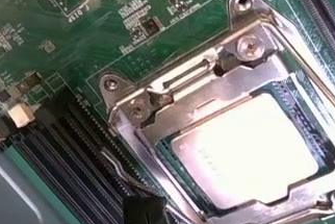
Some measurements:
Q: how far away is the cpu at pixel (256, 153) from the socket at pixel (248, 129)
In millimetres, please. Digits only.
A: 11
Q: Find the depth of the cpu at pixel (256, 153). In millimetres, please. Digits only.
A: 150
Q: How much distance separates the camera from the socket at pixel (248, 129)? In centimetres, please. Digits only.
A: 14.7
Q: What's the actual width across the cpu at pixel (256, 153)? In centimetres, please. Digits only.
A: 4.2
